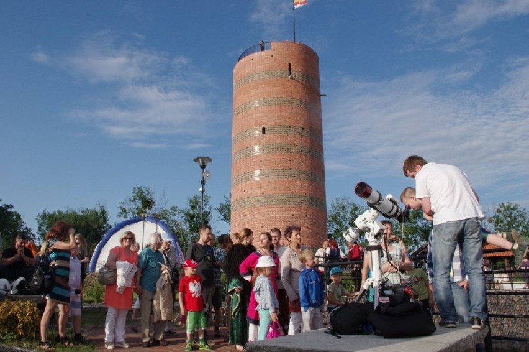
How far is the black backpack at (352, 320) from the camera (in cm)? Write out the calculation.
Edges: (328, 325), (371, 325)
Actual size ≈ 32.2 cm
Apparent size = 371 - 328 = 43 px
Focal length ≈ 440 px
Distance = focal length · actual size / apparent size = 440 · 32.2 / 43 = 329.5 cm
